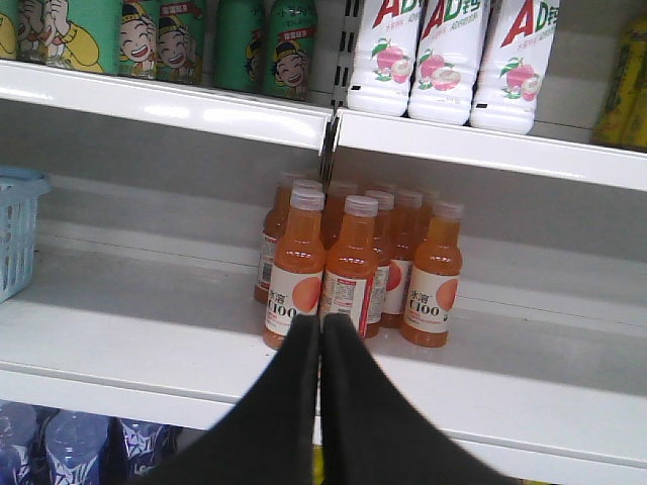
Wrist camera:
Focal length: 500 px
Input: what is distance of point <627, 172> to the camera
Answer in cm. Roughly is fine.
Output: Estimated at 42cm.
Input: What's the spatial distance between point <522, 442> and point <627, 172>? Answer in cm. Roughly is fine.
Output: Close to 28cm.
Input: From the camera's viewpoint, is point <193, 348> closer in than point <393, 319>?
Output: Yes
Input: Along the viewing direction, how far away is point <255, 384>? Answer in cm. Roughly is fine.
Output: Maybe 9cm.
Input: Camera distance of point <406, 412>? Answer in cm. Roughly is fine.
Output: It's roughly 8cm from the lens.
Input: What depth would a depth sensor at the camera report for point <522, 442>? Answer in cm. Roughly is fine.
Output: That's 51cm.
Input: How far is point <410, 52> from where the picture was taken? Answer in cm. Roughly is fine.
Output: Somewhere near 50cm.
